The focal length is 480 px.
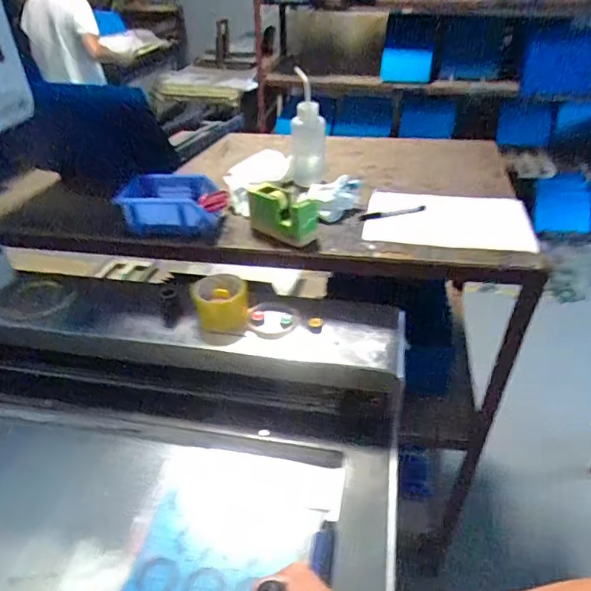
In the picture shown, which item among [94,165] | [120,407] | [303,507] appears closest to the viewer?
[303,507]

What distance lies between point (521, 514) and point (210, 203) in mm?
1599

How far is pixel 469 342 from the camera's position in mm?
956

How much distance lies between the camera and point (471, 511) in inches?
68.76

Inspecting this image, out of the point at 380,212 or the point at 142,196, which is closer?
the point at 142,196

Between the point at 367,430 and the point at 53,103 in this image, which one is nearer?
the point at 367,430

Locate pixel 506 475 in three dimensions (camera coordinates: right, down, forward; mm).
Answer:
(768, 655, 1750)

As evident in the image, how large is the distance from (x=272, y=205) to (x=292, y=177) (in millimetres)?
270

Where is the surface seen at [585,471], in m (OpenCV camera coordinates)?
(1.036, 0.630, 1.720)

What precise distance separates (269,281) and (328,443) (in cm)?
56.8

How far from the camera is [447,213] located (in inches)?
38.55

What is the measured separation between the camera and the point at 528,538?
1711 mm

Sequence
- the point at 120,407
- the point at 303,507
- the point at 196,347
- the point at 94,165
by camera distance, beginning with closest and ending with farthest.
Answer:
the point at 303,507
the point at 196,347
the point at 120,407
the point at 94,165

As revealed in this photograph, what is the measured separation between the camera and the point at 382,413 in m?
0.808

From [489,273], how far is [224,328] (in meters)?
0.454

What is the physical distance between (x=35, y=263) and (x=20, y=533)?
991mm

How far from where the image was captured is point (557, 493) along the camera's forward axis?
172.9 cm

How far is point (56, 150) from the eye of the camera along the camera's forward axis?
1.009 metres

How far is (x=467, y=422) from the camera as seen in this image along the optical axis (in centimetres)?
107.5

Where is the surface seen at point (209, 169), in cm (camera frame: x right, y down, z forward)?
(-23.1, -33.7, 128.7)

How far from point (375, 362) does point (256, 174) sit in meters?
0.596

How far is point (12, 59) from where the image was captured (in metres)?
0.706

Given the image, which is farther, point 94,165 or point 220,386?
point 94,165
